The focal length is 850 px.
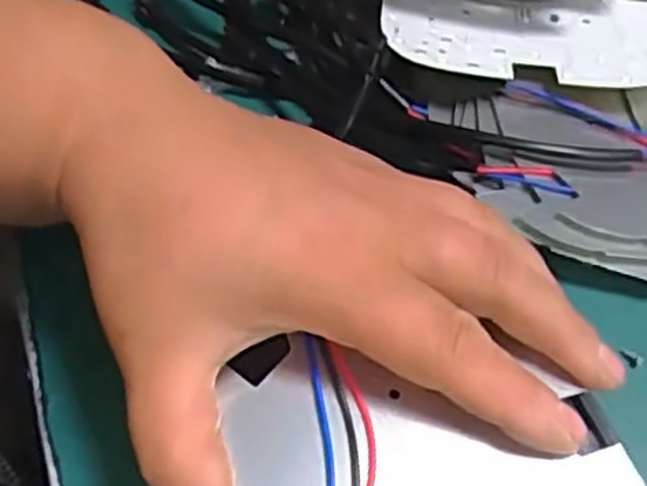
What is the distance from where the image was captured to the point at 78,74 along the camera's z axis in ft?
0.806

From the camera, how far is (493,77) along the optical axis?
33.2cm

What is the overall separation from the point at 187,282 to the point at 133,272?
0.017 m

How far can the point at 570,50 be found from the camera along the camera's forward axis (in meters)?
0.350

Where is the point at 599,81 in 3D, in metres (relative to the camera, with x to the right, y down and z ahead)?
(0.108, -0.063, 0.332)

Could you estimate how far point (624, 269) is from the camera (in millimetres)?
308

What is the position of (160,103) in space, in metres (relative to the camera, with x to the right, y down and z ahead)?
(-0.048, -0.041, 0.247)

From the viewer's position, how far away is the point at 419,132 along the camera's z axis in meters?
0.333

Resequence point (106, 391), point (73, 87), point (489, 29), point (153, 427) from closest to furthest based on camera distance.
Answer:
point (153, 427) < point (73, 87) < point (106, 391) < point (489, 29)

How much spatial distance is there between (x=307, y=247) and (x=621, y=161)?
158 millimetres

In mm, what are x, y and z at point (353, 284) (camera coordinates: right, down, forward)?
(8, 11, 221)

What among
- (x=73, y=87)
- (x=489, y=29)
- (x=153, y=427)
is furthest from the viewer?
(x=489, y=29)

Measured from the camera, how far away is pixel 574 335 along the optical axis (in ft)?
0.781

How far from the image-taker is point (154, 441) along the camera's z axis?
0.219 meters

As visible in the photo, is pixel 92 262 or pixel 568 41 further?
pixel 568 41

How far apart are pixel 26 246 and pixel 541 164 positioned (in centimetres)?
20.0

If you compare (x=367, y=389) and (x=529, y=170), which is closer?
(x=367, y=389)

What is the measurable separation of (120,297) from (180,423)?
1.52 inches

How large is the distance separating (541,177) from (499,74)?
47 mm

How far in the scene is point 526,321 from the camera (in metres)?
0.239

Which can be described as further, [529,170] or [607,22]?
[607,22]

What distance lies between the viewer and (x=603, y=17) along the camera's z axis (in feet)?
1.215

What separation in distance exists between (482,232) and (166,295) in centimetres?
9.1
